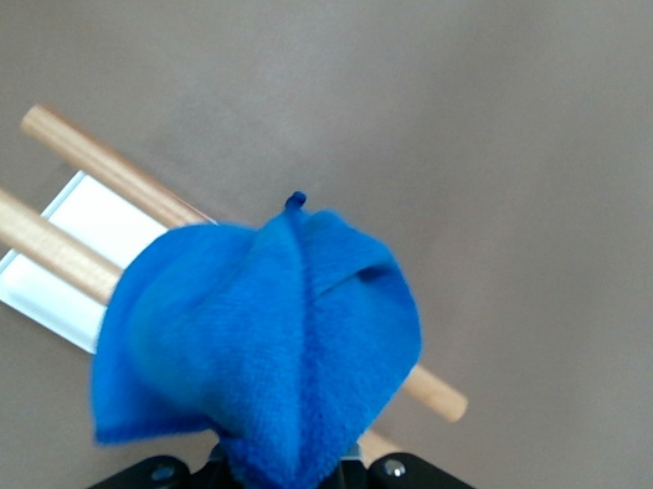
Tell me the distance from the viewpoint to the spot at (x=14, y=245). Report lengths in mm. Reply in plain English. Estimated at 164 millimetres.
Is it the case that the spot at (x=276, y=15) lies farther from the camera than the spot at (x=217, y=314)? Yes.
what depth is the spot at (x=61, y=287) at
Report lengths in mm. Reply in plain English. Approximately 283 millimetres.
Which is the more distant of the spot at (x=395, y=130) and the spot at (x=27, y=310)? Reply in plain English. The spot at (x=395, y=130), by depth.
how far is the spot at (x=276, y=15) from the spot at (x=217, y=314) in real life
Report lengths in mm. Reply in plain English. About 323 millimetres apart.
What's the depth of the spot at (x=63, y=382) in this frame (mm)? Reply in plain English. Estimated at 276 millimetres.
